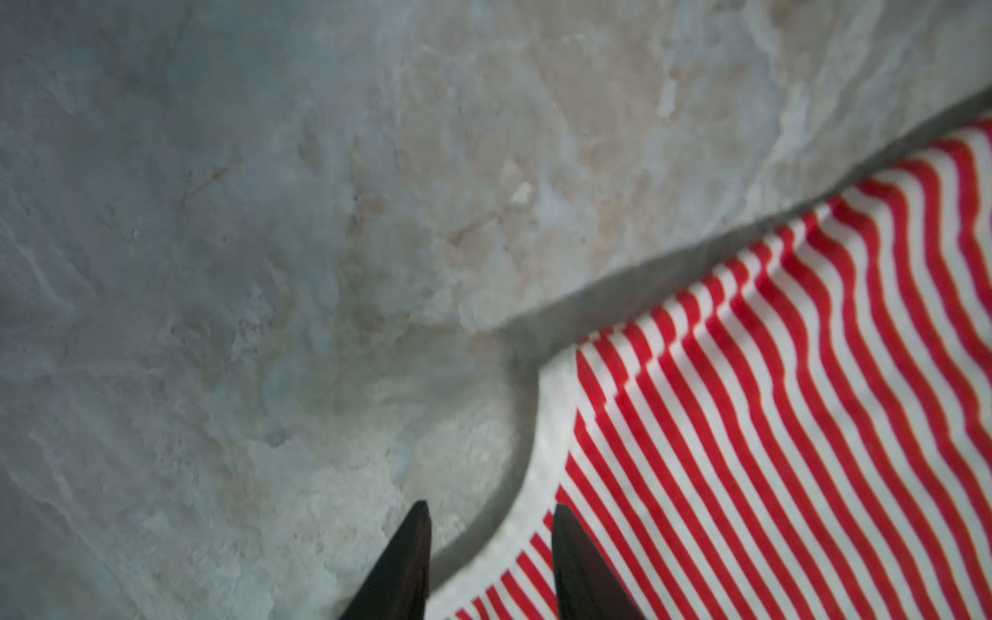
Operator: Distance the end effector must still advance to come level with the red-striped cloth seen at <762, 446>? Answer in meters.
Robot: 0.032 meters
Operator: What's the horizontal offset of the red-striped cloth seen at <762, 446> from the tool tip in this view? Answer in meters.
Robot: right: 0.102 meters
